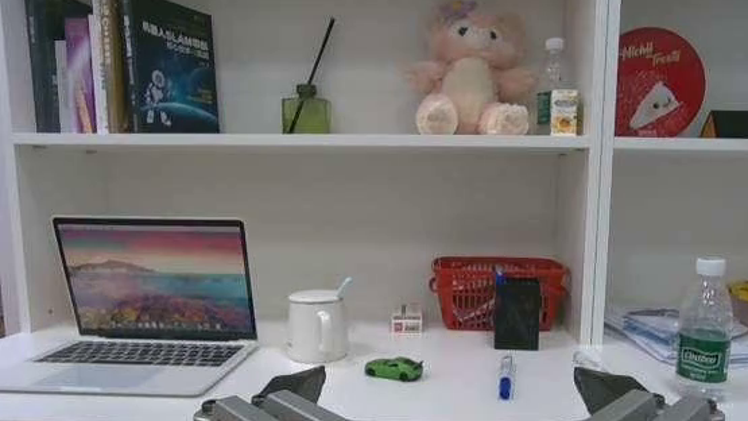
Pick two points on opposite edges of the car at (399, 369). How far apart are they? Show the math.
Actual span ≈ 7.8 cm
Endpoints: (364, 369), (423, 369)
Span in pixels = 423 − 364 = 59 px
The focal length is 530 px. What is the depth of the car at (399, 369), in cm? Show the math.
Depth = focal length × actual span / span in pixels = 530 × 7.8 / 59 = 70.1 cm
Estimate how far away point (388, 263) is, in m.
1.046
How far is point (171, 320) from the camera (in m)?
0.787
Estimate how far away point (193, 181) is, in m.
1.040
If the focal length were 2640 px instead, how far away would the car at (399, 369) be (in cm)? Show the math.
Depth = focal length × actual span / span in pixels = 2640 × 7.8 / 59 = 349.0 cm
